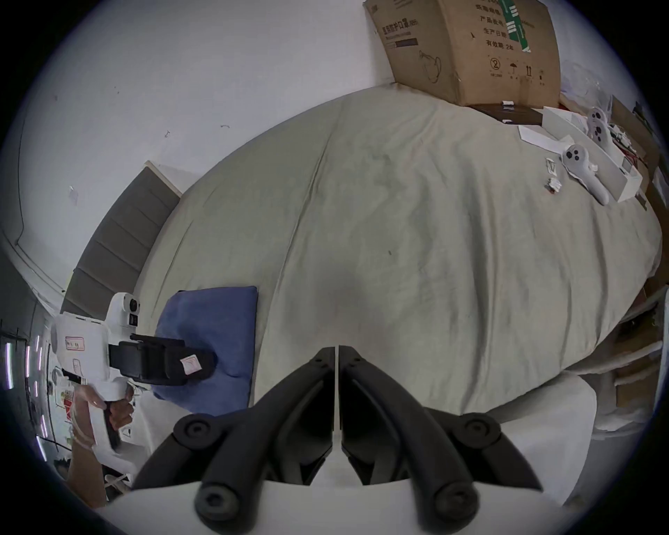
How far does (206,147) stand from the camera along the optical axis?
2.860 ft

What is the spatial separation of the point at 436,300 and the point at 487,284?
0.055 m

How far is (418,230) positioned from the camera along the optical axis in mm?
213

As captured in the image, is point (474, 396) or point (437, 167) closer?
point (474, 396)

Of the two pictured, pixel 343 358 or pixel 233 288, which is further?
pixel 233 288

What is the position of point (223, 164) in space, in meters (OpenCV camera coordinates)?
(-0.582, -0.545, 0.842)

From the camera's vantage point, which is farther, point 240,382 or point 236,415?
point 240,382

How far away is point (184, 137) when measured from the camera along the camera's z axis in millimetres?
770

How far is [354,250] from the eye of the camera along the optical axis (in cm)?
23.3

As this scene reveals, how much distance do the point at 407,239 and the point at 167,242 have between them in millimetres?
857

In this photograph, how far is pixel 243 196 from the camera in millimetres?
451

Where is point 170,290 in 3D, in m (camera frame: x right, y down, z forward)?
(-0.419, 0.058, 0.391)

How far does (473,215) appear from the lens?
193 mm

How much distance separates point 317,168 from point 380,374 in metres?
0.390

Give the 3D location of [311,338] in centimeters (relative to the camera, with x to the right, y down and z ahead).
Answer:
(-2.4, 7.3, 19.7)

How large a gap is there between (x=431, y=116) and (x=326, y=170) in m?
0.310

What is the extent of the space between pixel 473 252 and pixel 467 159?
0.186 meters

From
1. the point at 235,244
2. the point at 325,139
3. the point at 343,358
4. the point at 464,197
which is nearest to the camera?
the point at 343,358

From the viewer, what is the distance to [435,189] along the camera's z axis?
0.234 m

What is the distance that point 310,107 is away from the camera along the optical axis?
2.628ft

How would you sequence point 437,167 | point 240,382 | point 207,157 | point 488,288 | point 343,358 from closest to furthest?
point 343,358 < point 488,288 < point 240,382 < point 437,167 < point 207,157

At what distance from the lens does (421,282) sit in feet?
0.598

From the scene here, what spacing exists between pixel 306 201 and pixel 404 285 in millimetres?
219
